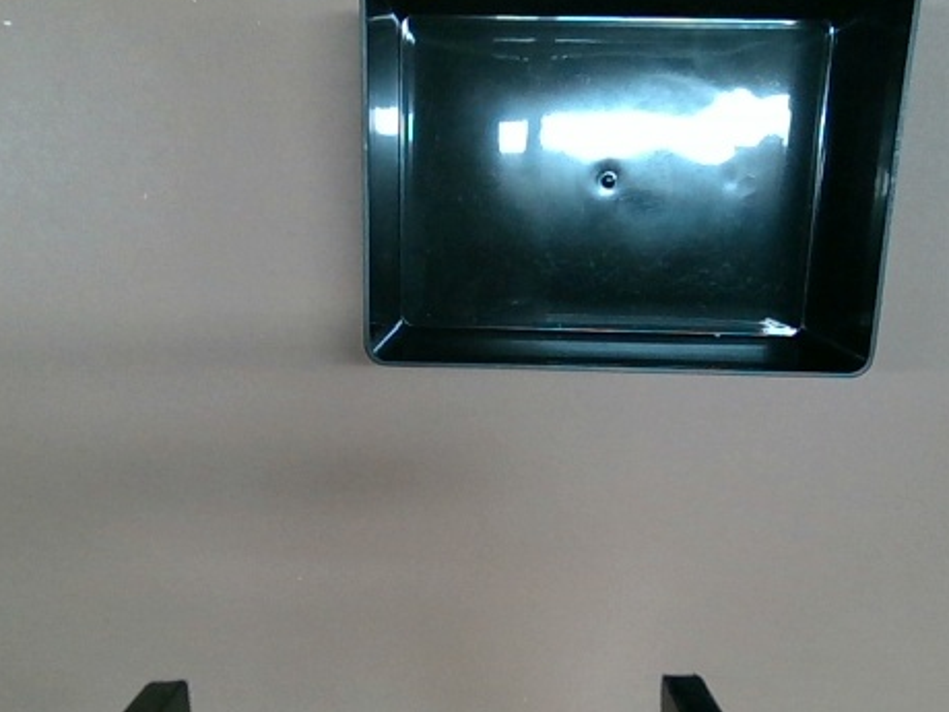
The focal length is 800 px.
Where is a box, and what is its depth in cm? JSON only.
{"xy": [386, 174], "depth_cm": 54.9}
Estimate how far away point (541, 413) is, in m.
0.618
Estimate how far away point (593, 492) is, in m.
0.630
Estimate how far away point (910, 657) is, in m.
0.647
